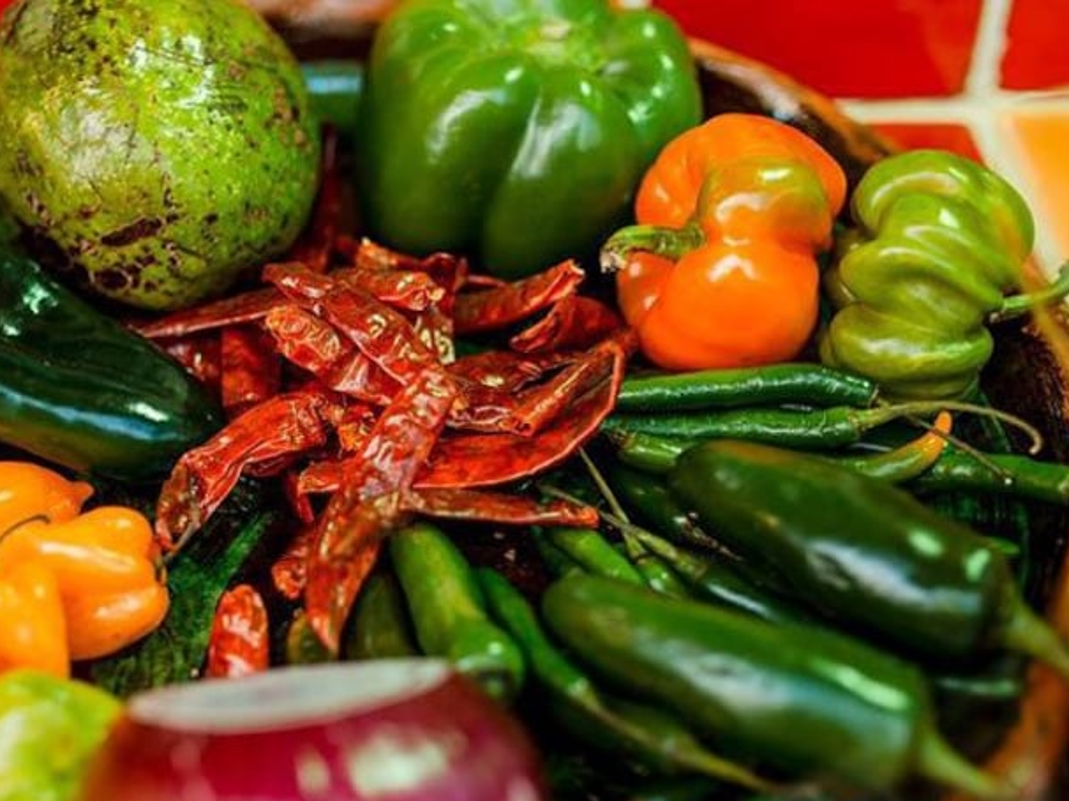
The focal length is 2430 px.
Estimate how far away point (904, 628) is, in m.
0.437
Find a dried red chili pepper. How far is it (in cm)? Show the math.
Pixel: (371, 500)
Edges: (311, 623), (434, 369)
Size in pixels = sqrt((434 - 311)^2 + (623 - 369)^2) = 282 px
Actual size ≈ 5.7 cm
Depth = focal length * actual size / size in pixels = 2430 * 5.7 / 282 = 49.1 cm
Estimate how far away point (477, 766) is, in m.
0.402
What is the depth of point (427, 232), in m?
0.545
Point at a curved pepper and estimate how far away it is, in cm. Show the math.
Pixel: (928, 276)
Edges: (882, 392), (974, 163)
Size in pixels = sqrt((974 - 882)^2 + (392 - 163)^2) = 247 px
Actual size ≈ 5.0 cm
Depth = focal length * actual size / size in pixels = 2430 * 5.0 / 247 = 49.2 cm
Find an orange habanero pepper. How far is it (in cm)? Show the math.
Pixel: (727, 244)
Edges: (672, 369), (780, 122)
Size in pixels = sqrt((780 - 672)^2 + (369 - 122)^2) = 270 px
Actual size ≈ 5.6 cm
Depth = focal length * actual size / size in pixels = 2430 * 5.6 / 270 = 50.4 cm
